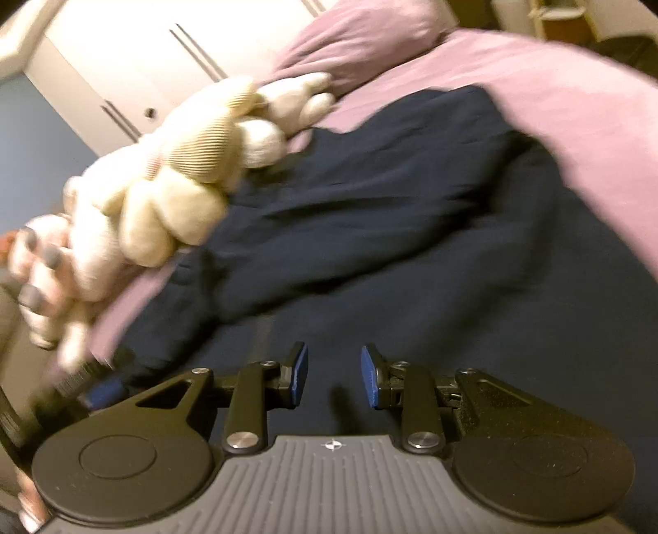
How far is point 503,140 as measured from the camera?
0.179 meters

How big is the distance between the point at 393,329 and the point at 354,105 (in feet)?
1.760

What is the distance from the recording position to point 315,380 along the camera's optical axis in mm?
185

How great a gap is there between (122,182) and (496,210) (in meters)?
0.773

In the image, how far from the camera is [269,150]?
1.776 ft

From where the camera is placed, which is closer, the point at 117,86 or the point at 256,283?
the point at 256,283

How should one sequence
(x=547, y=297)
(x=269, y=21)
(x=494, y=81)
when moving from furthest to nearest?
(x=269, y=21) > (x=494, y=81) > (x=547, y=297)

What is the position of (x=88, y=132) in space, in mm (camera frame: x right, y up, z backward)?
(-2003, 1183, -1691)

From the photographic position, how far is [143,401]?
0.067 m

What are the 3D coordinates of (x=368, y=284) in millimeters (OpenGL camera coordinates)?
(23, -5, -212)

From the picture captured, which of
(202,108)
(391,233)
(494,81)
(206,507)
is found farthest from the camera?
(202,108)

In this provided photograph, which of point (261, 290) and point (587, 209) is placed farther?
point (261, 290)

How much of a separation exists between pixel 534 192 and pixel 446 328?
110 mm

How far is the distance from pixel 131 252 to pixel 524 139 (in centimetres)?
76.2

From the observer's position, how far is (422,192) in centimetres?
22.6

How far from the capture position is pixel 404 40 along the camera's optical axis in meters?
0.544

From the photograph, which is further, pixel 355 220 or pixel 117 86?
pixel 117 86

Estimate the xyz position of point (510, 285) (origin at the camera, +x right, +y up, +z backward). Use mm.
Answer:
(95, -4, -146)

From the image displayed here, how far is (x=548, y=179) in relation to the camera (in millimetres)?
162

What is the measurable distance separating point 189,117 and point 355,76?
0.391 meters

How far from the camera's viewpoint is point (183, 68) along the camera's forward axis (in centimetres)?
155.7

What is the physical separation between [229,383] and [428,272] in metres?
0.131

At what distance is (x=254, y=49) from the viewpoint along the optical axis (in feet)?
5.100
